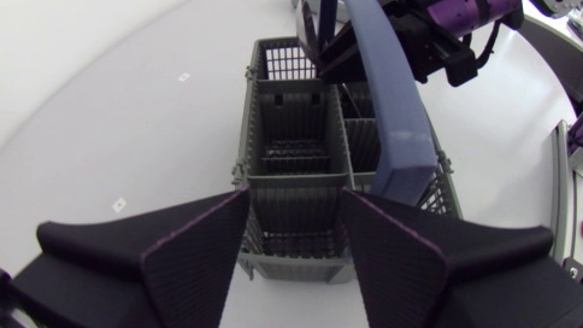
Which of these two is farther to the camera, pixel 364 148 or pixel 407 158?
pixel 364 148

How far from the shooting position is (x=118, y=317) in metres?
0.032

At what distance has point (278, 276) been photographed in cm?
24.1

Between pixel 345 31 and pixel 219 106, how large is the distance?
22.1cm

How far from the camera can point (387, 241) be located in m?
0.068

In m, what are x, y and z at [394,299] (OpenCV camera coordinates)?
(0.026, 0.036, 0.062)

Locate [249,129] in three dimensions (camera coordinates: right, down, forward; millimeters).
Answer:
(-36, -29, 231)

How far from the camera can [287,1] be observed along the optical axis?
55.3cm

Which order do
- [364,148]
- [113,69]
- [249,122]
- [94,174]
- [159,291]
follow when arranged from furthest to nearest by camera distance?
[113,69] > [94,174] > [364,148] > [249,122] > [159,291]

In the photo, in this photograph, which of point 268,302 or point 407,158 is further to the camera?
point 268,302

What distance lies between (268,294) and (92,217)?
24.1cm

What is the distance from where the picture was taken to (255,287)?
0.813 ft

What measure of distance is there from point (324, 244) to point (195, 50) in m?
0.406

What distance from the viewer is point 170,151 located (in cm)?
33.4

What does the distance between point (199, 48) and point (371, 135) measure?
0.374 meters

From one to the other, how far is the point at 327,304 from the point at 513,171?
0.318 meters

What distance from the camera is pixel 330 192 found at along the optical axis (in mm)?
223

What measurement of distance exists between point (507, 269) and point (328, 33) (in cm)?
23.6

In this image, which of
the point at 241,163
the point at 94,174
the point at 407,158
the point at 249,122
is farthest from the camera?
the point at 94,174

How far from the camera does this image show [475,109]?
0.366 metres

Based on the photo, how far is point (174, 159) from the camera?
1.076 feet

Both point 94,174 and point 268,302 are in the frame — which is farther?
point 94,174

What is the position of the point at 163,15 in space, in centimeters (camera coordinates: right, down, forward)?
(-32.6, -36.2, 55.5)
